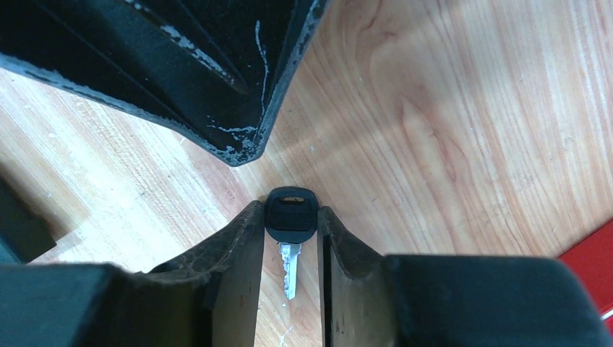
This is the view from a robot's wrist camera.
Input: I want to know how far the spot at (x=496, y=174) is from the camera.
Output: The depth at the spot at (x=496, y=174) is 146 millimeters.
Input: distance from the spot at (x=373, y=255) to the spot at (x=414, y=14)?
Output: The direct distance between the spot at (x=373, y=255) and the spot at (x=414, y=14) works out to 98 millimeters.
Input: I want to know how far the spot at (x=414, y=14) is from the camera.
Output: The distance from the camera to the spot at (x=414, y=14) is 123 millimeters.
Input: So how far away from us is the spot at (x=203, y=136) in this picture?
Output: The camera is separated from the spot at (x=203, y=136) by 92 millimeters.
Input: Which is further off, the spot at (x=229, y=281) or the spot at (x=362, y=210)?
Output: Between the spot at (x=362, y=210) and the spot at (x=229, y=281), the one that lies farther from the camera is the spot at (x=362, y=210).
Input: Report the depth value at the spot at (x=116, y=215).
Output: Looking through the camera, the spot at (x=116, y=215) is about 153 millimeters away.
